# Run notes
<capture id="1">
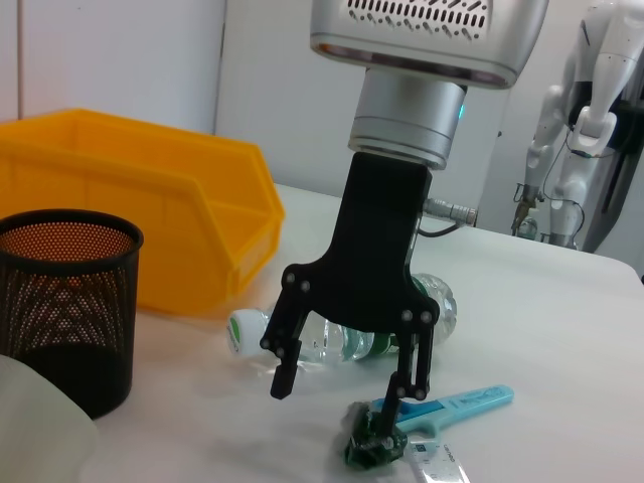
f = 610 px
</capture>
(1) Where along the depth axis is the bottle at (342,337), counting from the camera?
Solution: 0.430 m
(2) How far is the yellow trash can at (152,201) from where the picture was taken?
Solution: 0.448 m
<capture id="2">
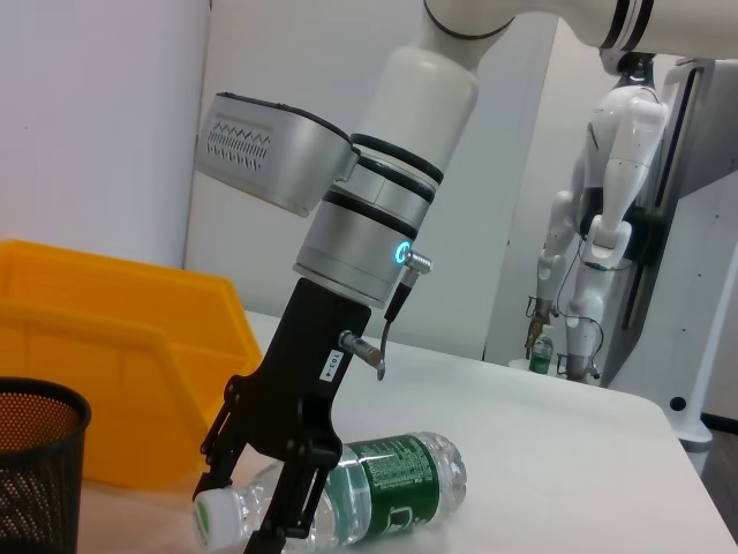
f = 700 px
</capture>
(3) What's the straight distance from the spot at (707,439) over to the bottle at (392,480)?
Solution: 1.863 m
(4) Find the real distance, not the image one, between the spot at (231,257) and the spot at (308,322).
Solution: 0.561 m
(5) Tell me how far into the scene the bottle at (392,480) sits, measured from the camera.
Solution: 0.438 m
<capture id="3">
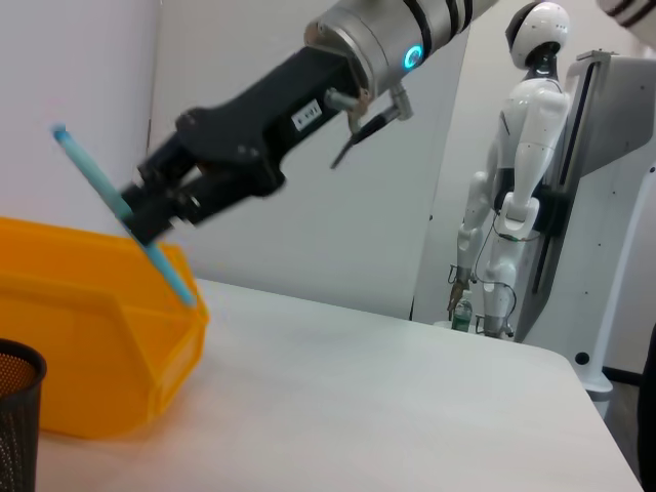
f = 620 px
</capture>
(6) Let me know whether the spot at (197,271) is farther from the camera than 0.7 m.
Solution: yep
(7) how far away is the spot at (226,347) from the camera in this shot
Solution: 0.647 m
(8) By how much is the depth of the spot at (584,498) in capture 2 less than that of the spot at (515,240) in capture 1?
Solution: 0.239 m
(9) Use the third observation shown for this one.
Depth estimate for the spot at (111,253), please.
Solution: 0.535 m
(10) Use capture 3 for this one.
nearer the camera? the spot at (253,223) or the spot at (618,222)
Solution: the spot at (253,223)
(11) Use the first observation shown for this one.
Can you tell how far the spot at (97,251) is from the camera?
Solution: 0.391 m
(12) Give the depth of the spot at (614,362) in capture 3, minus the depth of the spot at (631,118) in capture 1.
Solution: 0.917 m
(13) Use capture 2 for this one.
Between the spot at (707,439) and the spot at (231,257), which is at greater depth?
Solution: the spot at (707,439)
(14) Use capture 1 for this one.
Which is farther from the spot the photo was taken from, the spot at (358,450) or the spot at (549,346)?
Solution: the spot at (549,346)
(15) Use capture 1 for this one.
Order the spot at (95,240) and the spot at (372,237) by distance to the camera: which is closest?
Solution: the spot at (372,237)
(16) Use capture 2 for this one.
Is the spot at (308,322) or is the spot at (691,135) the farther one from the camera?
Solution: the spot at (691,135)
